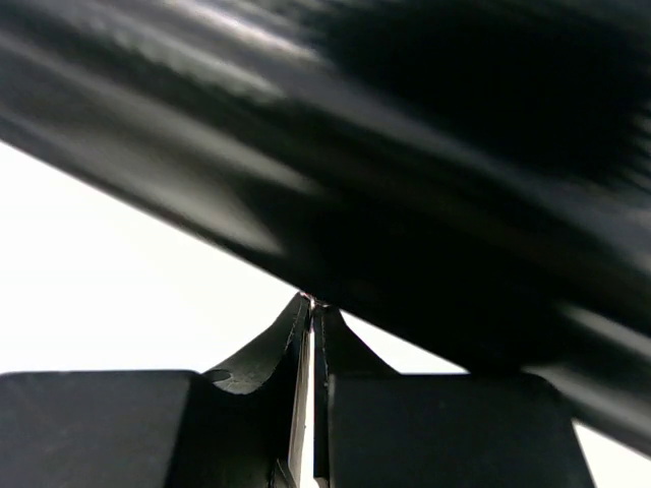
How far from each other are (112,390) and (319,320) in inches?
3.19

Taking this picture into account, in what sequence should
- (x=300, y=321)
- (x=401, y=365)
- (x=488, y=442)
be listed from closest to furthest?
(x=488, y=442) < (x=300, y=321) < (x=401, y=365)

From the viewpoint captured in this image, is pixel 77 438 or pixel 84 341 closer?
pixel 77 438

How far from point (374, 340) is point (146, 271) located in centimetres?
15.0

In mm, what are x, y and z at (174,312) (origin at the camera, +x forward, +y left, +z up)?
(256, 96, -42)

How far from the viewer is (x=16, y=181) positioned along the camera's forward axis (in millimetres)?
270

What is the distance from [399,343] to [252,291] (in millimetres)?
95

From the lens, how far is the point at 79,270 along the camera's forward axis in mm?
264

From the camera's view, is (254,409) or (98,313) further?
(98,313)

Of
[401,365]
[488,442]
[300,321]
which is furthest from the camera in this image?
[401,365]

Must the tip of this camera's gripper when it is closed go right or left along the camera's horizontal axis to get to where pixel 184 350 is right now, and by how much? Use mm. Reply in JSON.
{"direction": "left", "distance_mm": 84}

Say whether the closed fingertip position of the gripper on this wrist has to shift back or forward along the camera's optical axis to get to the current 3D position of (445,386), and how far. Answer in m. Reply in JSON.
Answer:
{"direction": "back", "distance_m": 0.115}

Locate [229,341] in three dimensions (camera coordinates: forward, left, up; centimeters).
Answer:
(25.2, 6.0, -5.9)

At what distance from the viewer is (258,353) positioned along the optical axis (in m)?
0.089

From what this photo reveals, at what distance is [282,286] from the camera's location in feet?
0.822

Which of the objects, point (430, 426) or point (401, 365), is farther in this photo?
point (401, 365)

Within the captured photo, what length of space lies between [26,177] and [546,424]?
0.329m

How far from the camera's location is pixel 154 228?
0.851ft

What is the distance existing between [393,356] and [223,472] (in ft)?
0.704

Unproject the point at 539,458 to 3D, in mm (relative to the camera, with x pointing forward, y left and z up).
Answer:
(30, -16, -16)

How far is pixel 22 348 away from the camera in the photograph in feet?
0.871

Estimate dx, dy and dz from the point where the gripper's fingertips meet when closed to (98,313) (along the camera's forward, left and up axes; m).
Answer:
(0.112, 0.143, -0.025)

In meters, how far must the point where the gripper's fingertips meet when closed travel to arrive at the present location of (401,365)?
0.120

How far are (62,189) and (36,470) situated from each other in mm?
287

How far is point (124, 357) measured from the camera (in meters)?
0.258

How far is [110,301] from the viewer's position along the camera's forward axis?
0.856 feet

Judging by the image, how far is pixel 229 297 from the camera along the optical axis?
25.3 centimetres
